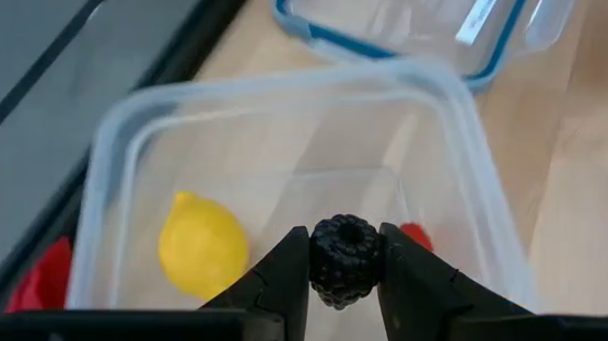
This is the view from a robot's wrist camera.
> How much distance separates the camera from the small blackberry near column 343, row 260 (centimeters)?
The small blackberry near column 343, row 260 appears at a camera distance of 9.0 centimeters.
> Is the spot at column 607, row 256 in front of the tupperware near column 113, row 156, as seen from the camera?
No
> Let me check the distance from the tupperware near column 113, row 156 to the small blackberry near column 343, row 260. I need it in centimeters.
The distance separating the tupperware near column 113, row 156 and the small blackberry near column 343, row 260 is roughly 12.1 centimeters.
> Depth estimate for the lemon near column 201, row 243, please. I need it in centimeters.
The lemon near column 201, row 243 lies at roughly 16.4 centimeters from the camera.
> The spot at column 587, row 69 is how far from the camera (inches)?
From the lens, the spot at column 587, row 69 is about 9.2 inches away.
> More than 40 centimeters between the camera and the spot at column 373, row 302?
No
